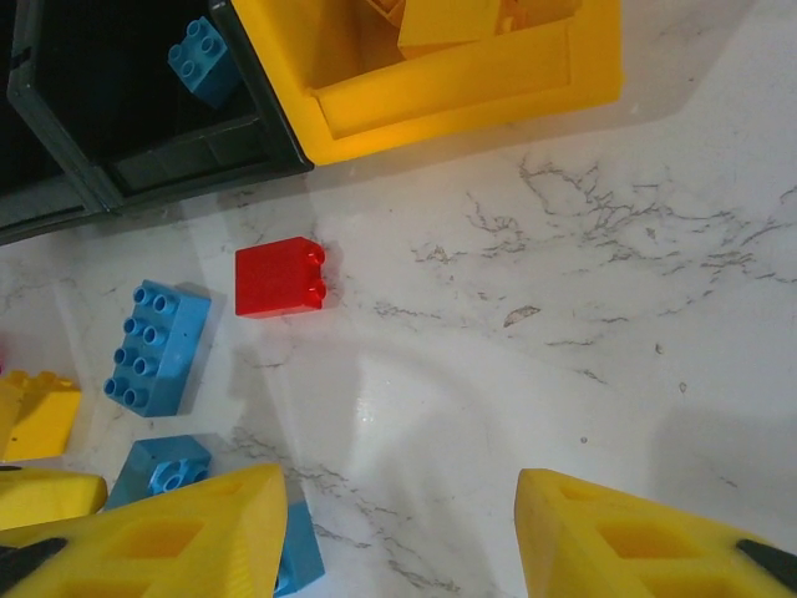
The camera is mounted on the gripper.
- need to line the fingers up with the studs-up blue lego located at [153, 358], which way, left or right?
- Confirmed: left.
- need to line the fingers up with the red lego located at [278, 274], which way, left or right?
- Confirmed: left.
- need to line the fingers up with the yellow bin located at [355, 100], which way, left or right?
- Confirmed: left.
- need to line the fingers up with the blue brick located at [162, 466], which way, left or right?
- Confirmed: left.
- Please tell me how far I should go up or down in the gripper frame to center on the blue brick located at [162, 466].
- The up/down move of the end effector in its own frame that lines it up with the blue brick located at [162, 466] is 85 millimeters down.
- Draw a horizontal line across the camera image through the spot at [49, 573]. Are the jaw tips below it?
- No.
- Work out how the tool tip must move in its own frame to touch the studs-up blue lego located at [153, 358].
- Move the gripper 122 millimeters to the left, 53 millimeters down and 135 millimeters forward.
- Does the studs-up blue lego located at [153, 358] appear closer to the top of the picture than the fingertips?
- Yes.
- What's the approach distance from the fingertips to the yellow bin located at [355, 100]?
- Around 129 millimeters to go.
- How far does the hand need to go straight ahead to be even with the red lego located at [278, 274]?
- Estimated 135 millimeters.
